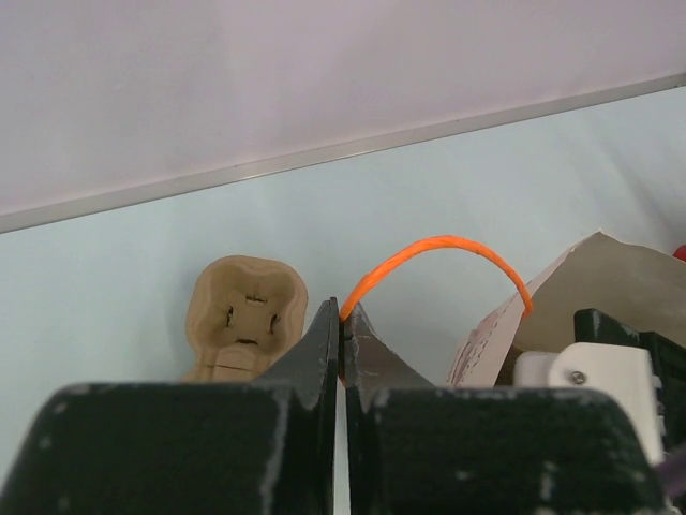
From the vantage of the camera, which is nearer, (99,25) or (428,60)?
(99,25)

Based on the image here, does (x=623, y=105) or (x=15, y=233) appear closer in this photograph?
(x=15, y=233)

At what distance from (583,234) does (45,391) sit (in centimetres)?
62.7

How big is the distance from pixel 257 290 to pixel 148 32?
0.244 m

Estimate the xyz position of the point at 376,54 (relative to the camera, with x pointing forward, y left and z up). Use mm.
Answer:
(443, -32, 219)

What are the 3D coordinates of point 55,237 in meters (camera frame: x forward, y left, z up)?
(0.461, 0.324, 0.026)

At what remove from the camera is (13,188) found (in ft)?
1.462

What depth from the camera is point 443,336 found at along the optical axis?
0.459 metres

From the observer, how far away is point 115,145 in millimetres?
438

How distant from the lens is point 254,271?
0.404m

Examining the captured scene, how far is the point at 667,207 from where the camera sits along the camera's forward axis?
0.559 m

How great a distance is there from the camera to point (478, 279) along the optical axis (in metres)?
0.490

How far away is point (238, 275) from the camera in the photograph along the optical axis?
41.0 centimetres

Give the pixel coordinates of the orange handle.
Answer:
(438, 243)

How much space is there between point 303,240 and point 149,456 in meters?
0.459

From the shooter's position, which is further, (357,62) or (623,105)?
(623,105)

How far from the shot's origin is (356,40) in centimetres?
41.8

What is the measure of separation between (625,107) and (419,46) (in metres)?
0.385
